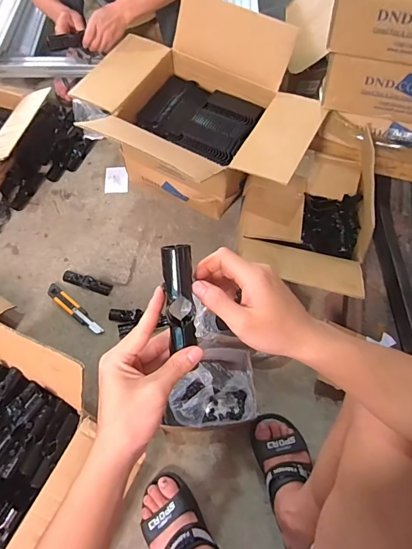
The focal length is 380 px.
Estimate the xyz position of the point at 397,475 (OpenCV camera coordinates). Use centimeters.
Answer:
(21.7, 22.7, 43.4)

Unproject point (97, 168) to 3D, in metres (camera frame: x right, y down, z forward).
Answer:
(-0.326, -0.319, 1.155)

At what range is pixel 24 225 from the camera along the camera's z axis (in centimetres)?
106.7

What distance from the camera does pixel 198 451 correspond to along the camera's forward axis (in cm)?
81.1

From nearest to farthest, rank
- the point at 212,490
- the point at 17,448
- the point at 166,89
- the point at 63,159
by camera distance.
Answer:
the point at 17,448 → the point at 212,490 → the point at 166,89 → the point at 63,159

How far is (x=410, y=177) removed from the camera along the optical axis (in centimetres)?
103.0

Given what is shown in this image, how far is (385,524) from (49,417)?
562 mm

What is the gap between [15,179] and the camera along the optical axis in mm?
1093

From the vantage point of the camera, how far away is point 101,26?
0.960 m

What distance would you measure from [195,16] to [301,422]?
980 millimetres

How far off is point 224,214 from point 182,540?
754mm

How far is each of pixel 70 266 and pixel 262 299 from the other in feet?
2.497

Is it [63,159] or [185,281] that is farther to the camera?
[63,159]

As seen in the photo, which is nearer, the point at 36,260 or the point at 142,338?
the point at 142,338

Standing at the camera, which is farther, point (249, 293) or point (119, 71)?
point (119, 71)

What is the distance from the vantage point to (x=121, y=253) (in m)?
1.027

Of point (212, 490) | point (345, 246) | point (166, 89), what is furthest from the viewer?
point (166, 89)

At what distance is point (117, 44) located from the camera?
99.8cm

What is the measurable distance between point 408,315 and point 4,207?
1091mm

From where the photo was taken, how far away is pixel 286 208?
967 mm

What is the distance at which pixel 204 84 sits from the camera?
1022 mm

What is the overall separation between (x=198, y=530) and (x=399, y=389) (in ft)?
1.704

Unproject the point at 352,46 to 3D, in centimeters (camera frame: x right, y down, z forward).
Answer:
(28.4, -44.3, 74.7)
